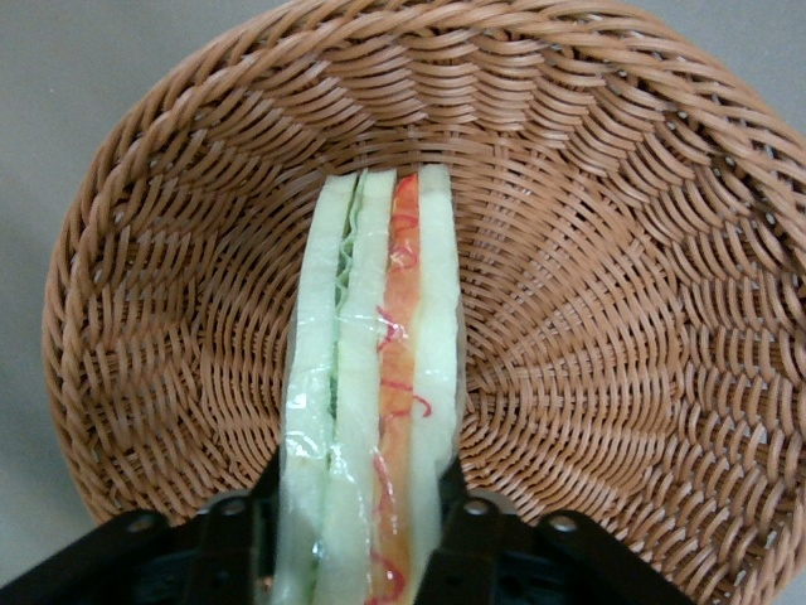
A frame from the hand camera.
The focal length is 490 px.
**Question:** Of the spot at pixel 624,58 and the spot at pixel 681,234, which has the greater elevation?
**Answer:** The spot at pixel 624,58.

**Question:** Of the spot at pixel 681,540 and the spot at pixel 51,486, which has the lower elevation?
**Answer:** The spot at pixel 51,486.

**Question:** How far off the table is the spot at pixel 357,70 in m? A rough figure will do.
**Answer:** Around 0.04 metres.

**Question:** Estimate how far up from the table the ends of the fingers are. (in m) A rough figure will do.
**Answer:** Around 0.07 metres.

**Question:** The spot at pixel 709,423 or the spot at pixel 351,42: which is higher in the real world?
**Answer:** The spot at pixel 351,42.

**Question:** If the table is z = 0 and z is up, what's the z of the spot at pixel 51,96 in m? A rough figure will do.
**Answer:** Around 0.00 metres.

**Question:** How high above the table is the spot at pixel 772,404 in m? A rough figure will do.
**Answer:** Around 0.04 metres.

